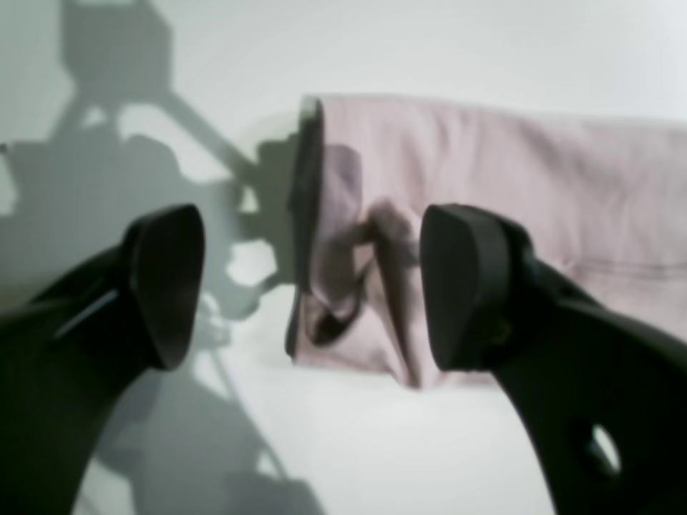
The spot at pixel (228, 251) sits 0.190 metres from the camera.
The distance from the camera to the spot at pixel (242, 454) is 0.206 metres.
From the viewpoint of this photo, the spot at pixel (348, 320) is 0.180 metres away.
